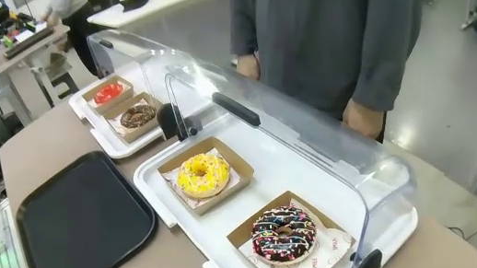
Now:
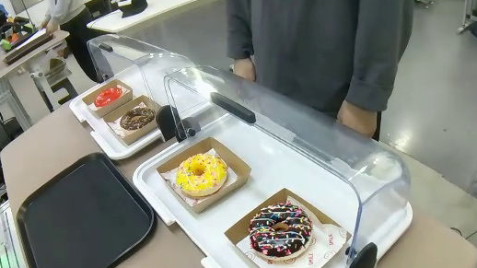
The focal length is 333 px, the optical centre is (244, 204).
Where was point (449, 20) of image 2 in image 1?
[452, 17]
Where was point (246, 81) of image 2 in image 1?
[249, 80]
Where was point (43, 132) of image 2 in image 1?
[43, 128]
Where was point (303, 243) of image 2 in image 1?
[307, 248]
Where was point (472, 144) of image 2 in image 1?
[475, 142]
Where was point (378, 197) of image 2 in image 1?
[386, 203]
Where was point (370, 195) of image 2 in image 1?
[378, 202]
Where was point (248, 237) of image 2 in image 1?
[250, 240]
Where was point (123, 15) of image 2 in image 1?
[124, 9]
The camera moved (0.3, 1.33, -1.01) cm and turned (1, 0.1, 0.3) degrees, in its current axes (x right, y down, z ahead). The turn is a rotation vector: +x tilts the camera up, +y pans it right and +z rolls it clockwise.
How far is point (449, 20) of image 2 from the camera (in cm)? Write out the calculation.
Match in image 1: (452, 17)
Lens distortion: too large to triangulate
Estimated depth ≈ 295.4 cm
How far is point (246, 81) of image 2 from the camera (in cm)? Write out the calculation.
Match in image 1: (249, 80)
Lens distortion: too large to triangulate
Estimated depth ≈ 50.6 cm
